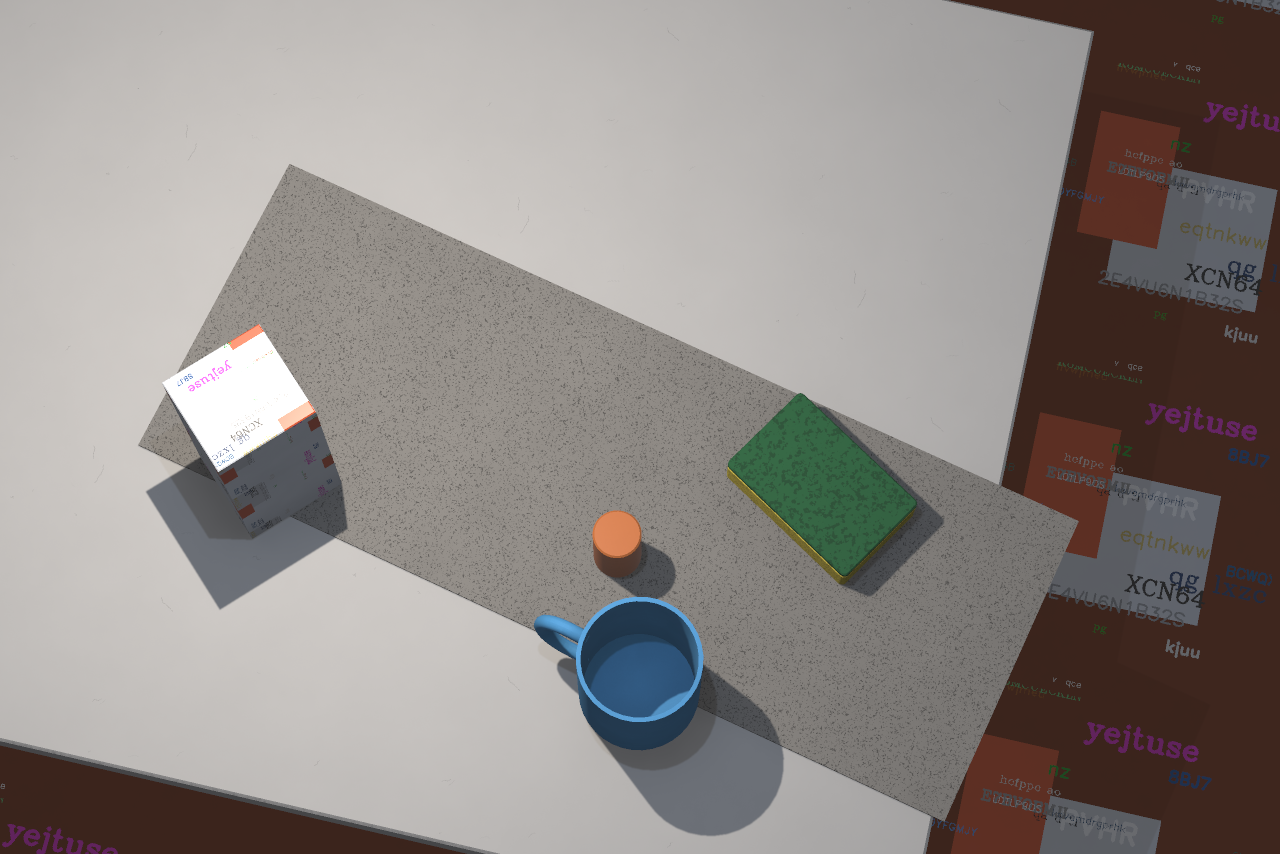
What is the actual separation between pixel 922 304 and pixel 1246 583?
85.5 centimetres

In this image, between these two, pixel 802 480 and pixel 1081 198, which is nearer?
pixel 802 480

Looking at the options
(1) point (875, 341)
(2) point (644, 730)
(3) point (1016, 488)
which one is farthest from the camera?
(3) point (1016, 488)

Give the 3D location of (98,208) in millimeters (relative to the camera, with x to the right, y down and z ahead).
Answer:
(-388, -156, 2164)

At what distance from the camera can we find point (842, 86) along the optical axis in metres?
2.192

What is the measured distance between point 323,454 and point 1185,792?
1.126 m

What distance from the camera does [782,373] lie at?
2133 millimetres

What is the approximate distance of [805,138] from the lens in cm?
218.1

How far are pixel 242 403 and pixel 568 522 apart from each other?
277 mm

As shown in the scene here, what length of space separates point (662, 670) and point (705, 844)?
122mm

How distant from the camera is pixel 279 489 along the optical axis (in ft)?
6.667

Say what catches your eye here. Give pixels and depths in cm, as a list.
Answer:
- sponge (821, 488): 207.5 cm
- mug (633, 669): 206.9 cm

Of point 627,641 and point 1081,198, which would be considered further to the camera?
point 1081,198

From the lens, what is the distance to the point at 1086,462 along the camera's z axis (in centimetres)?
290.9

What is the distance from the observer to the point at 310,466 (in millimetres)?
2028

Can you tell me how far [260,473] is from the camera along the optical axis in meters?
1.976

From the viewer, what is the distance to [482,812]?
2.049 m

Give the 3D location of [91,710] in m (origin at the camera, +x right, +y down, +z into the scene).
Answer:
(-0.375, 0.194, 2.066)
